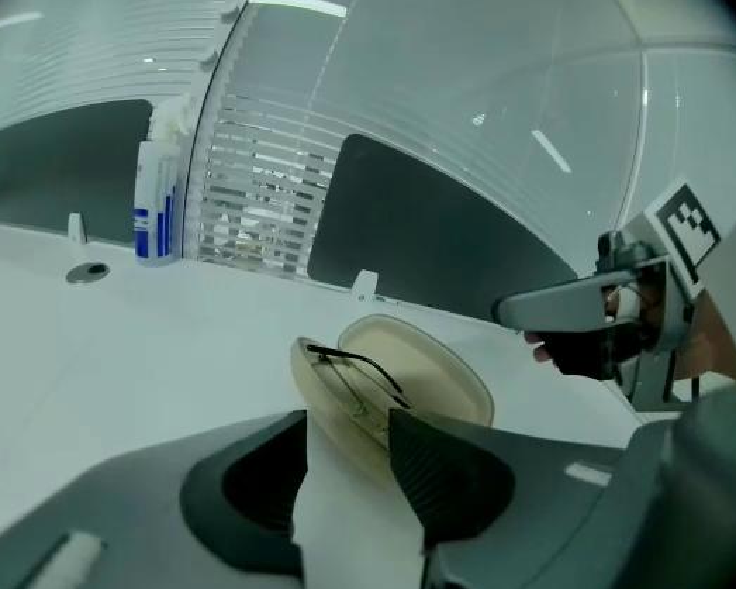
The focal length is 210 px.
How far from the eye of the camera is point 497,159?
37.7 centimetres

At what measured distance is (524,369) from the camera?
40.4cm

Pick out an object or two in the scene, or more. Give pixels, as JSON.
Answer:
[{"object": "white table", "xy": [111, 360]}, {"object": "small round fitting", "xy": [87, 274]}, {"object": "blue-and-white bottle", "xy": [154, 199]}, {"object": "glasses", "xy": [355, 376]}]

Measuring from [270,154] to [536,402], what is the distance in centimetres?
63.4

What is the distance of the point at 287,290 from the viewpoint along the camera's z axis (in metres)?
0.334

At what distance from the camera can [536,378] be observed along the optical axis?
1.298 feet

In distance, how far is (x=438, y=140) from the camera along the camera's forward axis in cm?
33.9

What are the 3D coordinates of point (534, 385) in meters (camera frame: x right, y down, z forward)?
(0.353, 0.183, 0.365)

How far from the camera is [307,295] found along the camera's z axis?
0.344 m

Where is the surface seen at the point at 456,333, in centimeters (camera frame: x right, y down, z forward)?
(18.4, 7.8, 42.2)

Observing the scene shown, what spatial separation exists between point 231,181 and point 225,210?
1.95 inches

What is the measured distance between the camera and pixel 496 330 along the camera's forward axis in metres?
0.527

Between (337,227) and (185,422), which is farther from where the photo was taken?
(337,227)

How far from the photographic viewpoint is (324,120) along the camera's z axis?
287mm

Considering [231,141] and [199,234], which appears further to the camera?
[199,234]

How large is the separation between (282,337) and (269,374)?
0.058 meters

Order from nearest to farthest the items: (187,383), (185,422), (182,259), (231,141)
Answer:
(185,422) < (187,383) < (231,141) < (182,259)

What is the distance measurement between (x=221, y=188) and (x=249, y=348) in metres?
0.271
